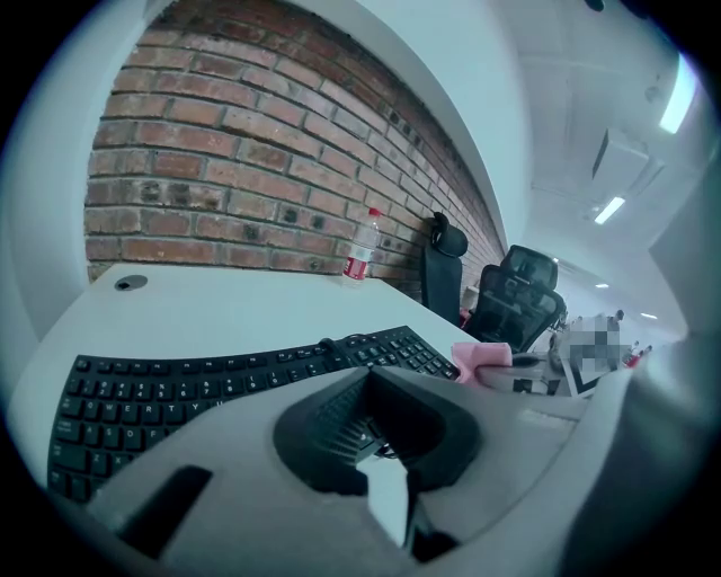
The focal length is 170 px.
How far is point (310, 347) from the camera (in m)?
0.182
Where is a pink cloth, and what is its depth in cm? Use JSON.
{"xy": [469, 355], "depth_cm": 22.9}
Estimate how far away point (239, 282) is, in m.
0.305
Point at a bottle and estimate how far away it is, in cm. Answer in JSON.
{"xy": [366, 237], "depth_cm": 42.7}
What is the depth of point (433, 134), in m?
0.533
